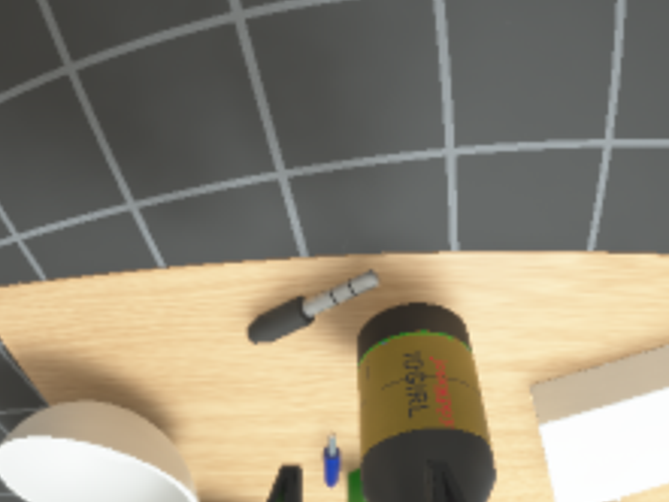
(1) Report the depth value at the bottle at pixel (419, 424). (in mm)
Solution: approximately 155 mm
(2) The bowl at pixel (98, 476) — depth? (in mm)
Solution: approximately 265 mm
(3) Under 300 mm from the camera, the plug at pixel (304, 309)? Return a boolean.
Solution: true
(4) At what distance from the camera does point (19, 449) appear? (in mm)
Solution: approximately 227 mm
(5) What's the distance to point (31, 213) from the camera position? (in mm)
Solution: approximately 169 mm
